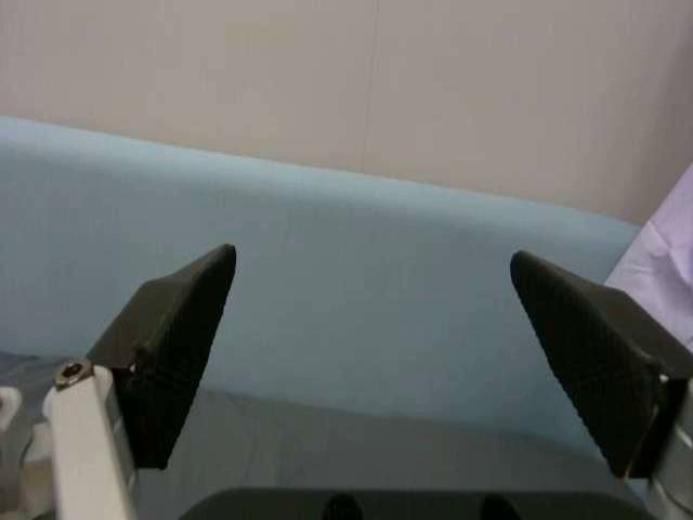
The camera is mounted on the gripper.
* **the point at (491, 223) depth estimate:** 35.7 cm
